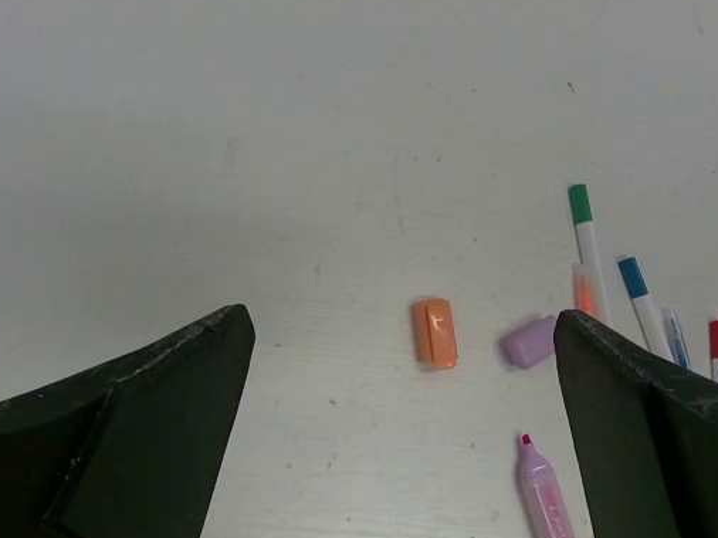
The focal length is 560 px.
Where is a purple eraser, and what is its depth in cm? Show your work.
Pixel: (527, 345)
Edge pixels: (524, 325), (543, 358)
Size in the image = sqrt((543 - 524)^2 + (358 - 325)^2) = 38 px
Physical size ≈ 2.5 cm
Depth = focal length * physical size / size in the image = 560 * 2.5 / 38 = 36.8 cm
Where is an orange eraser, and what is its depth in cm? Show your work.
Pixel: (433, 317)
Edge pixels: (430, 298), (439, 368)
Size in the image = sqrt((439 - 430)^2 + (368 - 298)^2) = 71 px
Physical size ≈ 4.5 cm
Depth = focal length * physical size / size in the image = 560 * 4.5 / 71 = 35.5 cm
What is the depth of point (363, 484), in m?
0.33
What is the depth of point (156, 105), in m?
0.34
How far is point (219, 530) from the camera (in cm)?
30.0
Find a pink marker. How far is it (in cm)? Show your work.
Pixel: (539, 487)
Edge pixels: (531, 519), (565, 509)
Size in the image = sqrt((565 - 531)^2 + (519 - 509)^2) = 35 px
Physical size ≈ 2.3 cm
Depth = focal length * physical size / size in the image = 560 * 2.3 / 35 = 36.8 cm
